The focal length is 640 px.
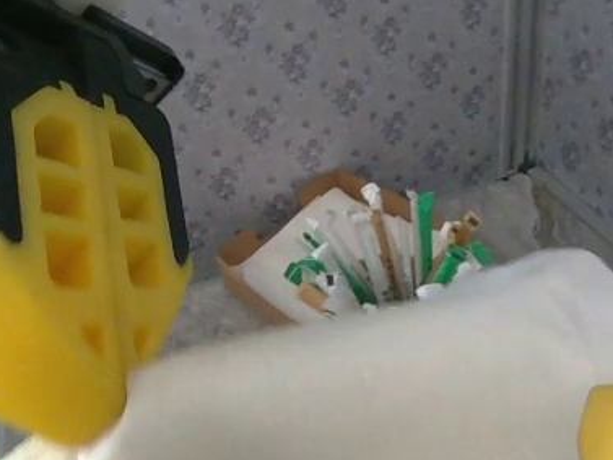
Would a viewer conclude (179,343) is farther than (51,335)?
Yes

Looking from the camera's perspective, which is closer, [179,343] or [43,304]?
[43,304]

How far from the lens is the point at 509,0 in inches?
30.11

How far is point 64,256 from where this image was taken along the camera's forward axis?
4.49 inches

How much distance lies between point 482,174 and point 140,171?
840 millimetres

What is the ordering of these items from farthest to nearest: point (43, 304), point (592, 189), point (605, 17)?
point (592, 189) → point (605, 17) → point (43, 304)

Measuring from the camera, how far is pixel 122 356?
11.6 cm

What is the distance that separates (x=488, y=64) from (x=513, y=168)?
16.9cm

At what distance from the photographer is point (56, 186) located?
0.115 m

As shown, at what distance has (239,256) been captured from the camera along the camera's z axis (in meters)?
0.782

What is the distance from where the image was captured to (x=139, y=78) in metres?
0.147

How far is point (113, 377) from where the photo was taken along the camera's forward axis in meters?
0.112

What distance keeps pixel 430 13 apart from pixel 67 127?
69.7 centimetres

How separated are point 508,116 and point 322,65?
0.955 ft

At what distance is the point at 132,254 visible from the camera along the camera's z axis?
13.1 centimetres

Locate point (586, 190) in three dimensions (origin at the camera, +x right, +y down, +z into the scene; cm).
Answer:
(35.5, -5.1, 82.0)

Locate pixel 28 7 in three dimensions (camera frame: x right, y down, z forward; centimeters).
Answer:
(-5.7, -4.5, 12.3)

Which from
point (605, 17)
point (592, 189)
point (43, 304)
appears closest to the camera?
point (43, 304)

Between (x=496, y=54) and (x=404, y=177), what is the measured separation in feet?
0.667

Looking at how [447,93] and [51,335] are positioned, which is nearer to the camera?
[51,335]

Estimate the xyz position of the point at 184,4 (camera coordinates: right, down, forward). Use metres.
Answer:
(-0.127, -0.235, 0.640)

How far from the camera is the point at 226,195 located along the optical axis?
31.67 inches

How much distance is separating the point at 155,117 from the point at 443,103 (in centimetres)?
73.3
